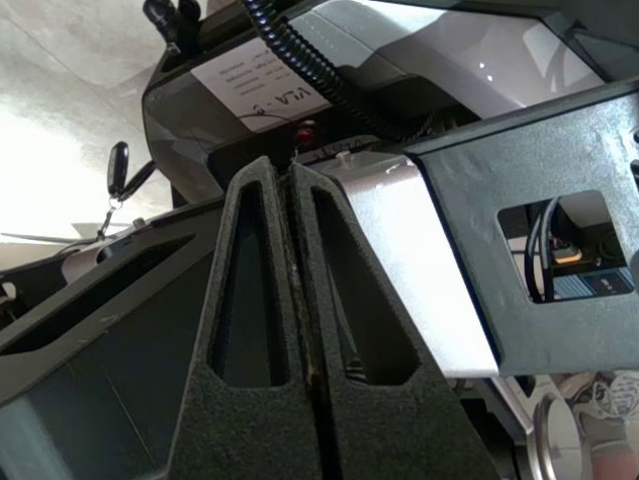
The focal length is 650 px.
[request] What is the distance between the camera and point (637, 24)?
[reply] 61.7 cm
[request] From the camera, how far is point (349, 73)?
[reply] 54.2 cm
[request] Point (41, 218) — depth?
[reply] 141.1 cm
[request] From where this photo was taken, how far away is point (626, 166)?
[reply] 33.7 cm
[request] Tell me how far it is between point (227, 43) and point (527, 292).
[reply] 31.7 cm
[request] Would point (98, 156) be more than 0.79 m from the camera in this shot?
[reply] yep
